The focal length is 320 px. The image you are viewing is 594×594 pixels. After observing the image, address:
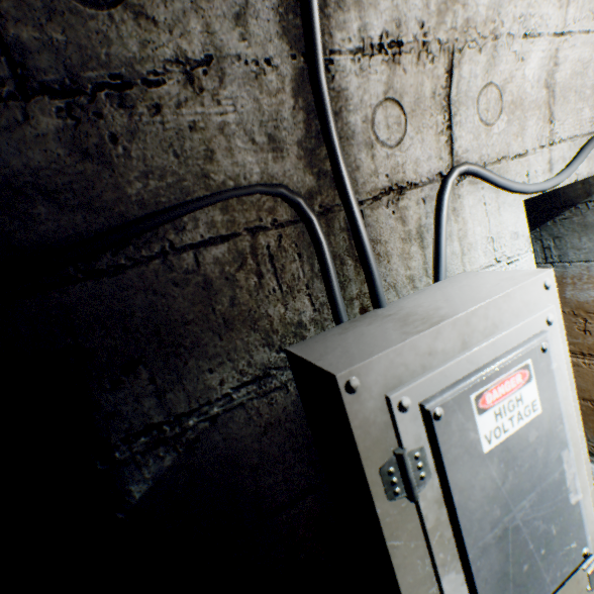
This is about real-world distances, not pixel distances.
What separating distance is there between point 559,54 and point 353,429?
4.38ft

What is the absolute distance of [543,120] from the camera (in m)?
1.08

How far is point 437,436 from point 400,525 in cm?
18

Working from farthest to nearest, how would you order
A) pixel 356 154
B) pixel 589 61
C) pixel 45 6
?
pixel 589 61
pixel 356 154
pixel 45 6

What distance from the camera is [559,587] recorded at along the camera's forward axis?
2.42ft

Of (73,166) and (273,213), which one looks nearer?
(73,166)

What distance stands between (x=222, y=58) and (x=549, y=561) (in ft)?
4.09

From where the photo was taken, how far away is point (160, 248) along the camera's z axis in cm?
66

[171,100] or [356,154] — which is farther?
[356,154]

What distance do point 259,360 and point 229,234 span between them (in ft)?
0.99

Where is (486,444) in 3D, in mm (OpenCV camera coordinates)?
(364, 284, 631)

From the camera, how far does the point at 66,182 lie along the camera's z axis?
1.87 feet

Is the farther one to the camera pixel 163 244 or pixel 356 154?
pixel 356 154

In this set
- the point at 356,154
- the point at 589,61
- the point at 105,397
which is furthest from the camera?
the point at 589,61

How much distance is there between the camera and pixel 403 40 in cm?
77

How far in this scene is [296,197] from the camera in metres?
0.75

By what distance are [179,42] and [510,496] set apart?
42.4 inches

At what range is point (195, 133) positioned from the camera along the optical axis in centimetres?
64

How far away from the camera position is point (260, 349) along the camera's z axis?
0.77 metres

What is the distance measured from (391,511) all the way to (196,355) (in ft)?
1.59

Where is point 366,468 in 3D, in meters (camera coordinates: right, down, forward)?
(0.12, 0.29, 0.56)

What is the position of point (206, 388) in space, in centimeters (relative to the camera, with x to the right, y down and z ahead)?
(-20, 21, 73)

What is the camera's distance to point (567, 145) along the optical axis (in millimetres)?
1168
